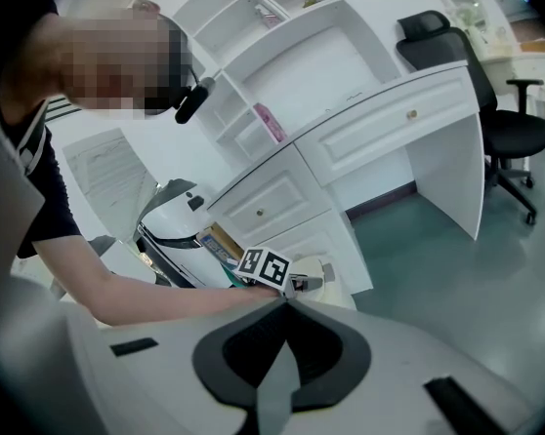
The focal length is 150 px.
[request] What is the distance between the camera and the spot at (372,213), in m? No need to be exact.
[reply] 1.03 m
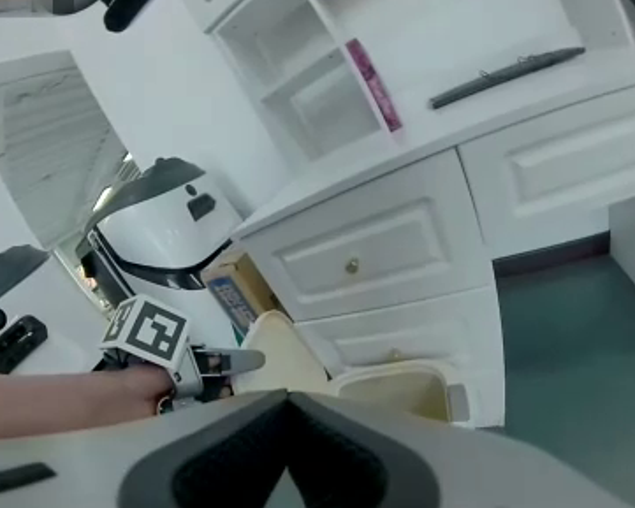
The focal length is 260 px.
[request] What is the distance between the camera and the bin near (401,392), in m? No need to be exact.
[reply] 0.51 m
